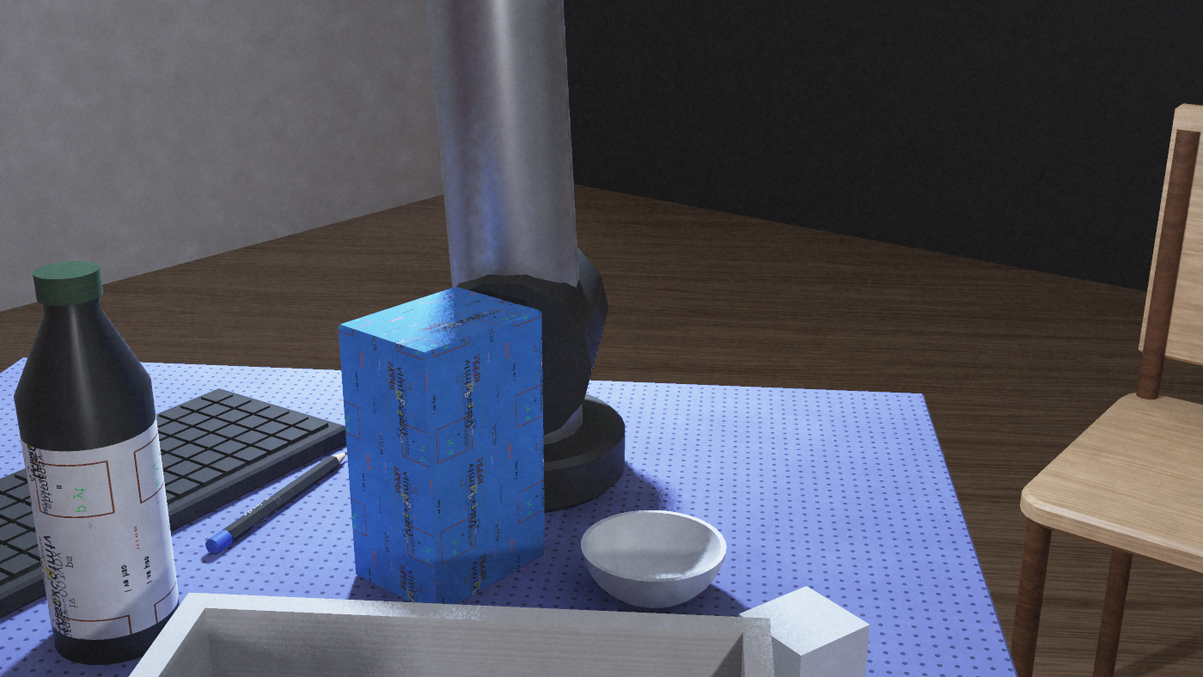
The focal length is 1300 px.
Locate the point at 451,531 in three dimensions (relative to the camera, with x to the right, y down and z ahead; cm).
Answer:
(-8.1, 10.4, 70.0)

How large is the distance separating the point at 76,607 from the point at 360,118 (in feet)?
12.559

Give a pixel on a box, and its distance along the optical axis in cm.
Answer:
(444, 443), 68.1 cm

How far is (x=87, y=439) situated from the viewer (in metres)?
0.622

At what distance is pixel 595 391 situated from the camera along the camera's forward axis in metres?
1.007

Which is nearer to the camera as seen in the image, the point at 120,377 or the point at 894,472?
the point at 120,377

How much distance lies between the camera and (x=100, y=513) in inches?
25.04

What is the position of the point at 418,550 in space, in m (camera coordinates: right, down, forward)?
(-0.098, 0.114, 0.701)

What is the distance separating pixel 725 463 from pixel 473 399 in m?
0.255

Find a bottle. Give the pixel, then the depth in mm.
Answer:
(94, 475), 629 mm

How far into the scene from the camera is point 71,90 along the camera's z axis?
3.518 m

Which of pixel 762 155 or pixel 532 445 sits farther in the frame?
pixel 762 155

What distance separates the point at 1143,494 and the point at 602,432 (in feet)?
2.925

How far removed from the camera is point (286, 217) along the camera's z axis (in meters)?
4.187

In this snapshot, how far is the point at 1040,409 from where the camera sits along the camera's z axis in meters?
2.882

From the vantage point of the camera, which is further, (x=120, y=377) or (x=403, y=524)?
(x=403, y=524)

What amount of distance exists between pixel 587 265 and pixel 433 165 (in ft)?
12.707

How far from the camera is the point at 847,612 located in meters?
0.625

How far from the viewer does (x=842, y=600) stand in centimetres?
72.3
